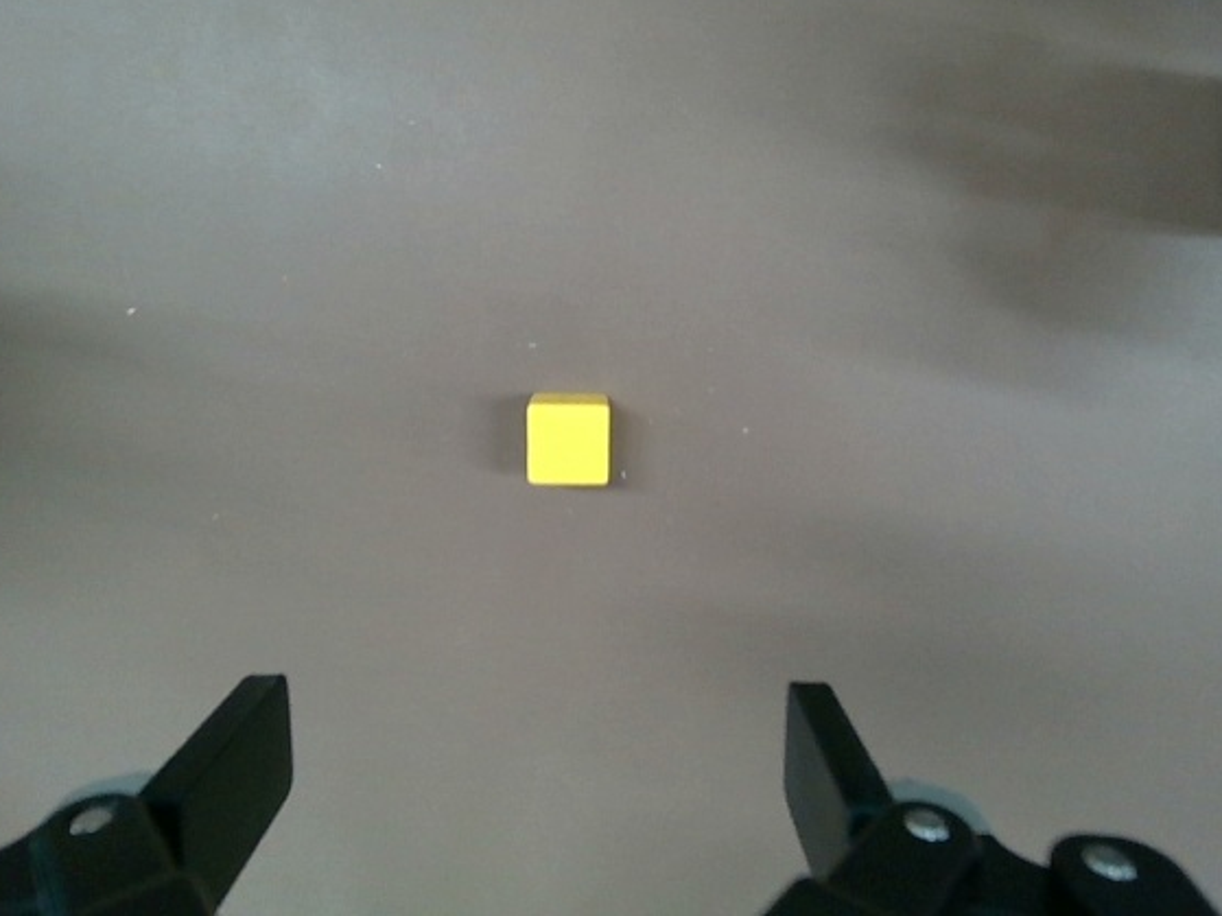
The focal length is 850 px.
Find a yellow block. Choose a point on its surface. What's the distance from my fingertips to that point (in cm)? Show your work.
Where the fingertips would meet: at (546, 702), depth ~ 16.4 cm
Yellow block: at (569, 425), depth ~ 52.1 cm
Forward = object depth - fingertip depth = 52.1 - 16.4 = 35.7 cm
Right of the fingertips ~ -0.9 cm
Down from the fingertips ~ -4.1 cm
Straight-line distance = sqrt(forward**2 + right**2 + down**2) = sqrt(35.7**2 + (-0.9)**2 + (-4.1)**2) = 35.9 cm
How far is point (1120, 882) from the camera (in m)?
0.09
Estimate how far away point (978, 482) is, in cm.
56.3
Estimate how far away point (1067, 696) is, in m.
0.58
